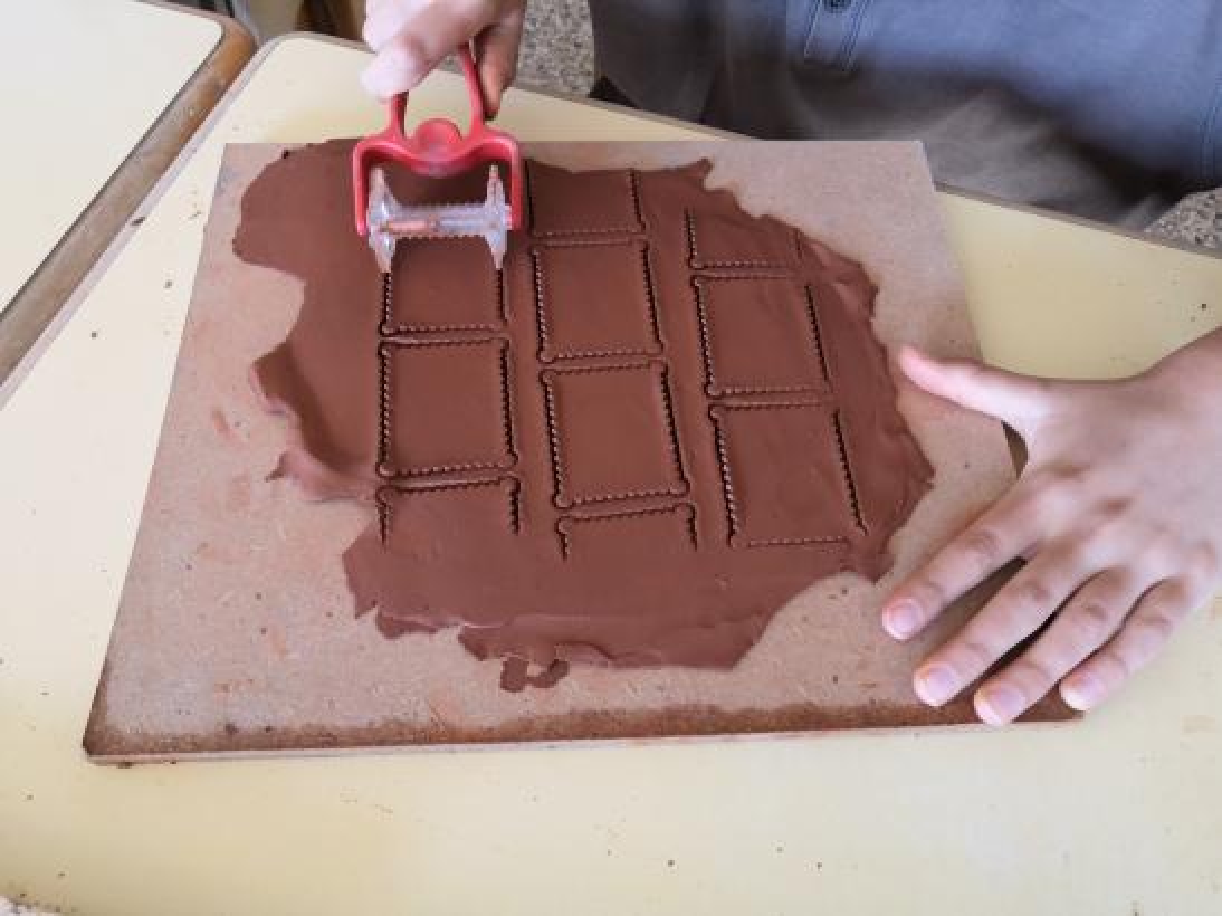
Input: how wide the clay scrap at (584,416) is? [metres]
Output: It measures about 0.307 metres.
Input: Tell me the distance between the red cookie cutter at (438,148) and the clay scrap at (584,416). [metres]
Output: Approximately 0.139 metres.
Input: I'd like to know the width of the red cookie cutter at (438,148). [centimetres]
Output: 7.1 centimetres
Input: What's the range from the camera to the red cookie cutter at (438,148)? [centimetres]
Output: I'd estimate 76.2 centimetres.
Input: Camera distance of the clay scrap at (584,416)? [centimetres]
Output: Maybe 73.0 centimetres.
